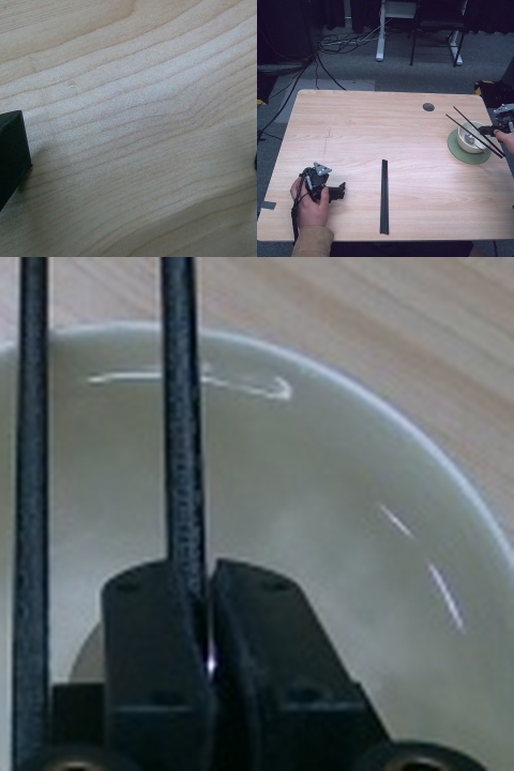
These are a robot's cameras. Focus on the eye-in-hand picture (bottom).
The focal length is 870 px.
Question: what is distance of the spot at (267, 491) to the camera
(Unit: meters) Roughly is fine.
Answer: About 0.17 m

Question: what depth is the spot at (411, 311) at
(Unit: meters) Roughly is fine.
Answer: About 0.25 m

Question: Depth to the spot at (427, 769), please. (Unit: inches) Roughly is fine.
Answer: About 3 in

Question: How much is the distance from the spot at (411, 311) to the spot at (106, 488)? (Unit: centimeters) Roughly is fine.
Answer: About 12 cm

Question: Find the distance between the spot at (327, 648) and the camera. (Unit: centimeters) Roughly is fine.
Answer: About 9 cm

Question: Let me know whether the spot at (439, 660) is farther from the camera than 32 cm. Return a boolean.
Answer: False

